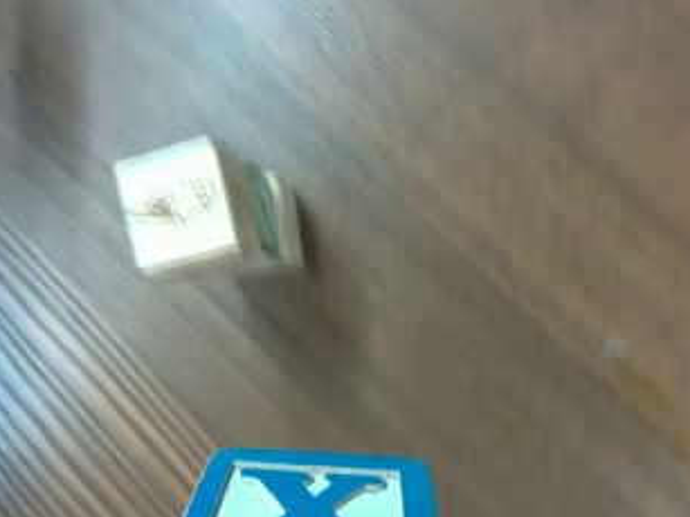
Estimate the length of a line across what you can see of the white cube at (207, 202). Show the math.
Real size ≈ 3.4 cm
Opposite edges: (204, 137), (211, 265)
Size in the image = sqrt((211 - 204)^2 + (265 - 137)^2) = 128 px
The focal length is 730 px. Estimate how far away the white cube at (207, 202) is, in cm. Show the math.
Depth = focal length * real size / size in the image = 730 * 3.4 / 128 = 19.4 cm
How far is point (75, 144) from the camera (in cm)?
30.1
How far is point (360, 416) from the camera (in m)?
0.278
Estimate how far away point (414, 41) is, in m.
0.274
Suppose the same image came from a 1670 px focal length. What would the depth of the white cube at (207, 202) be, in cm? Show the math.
Depth = focal length * real size / size in the image = 1670 * 3.4 / 128 = 44.4 cm
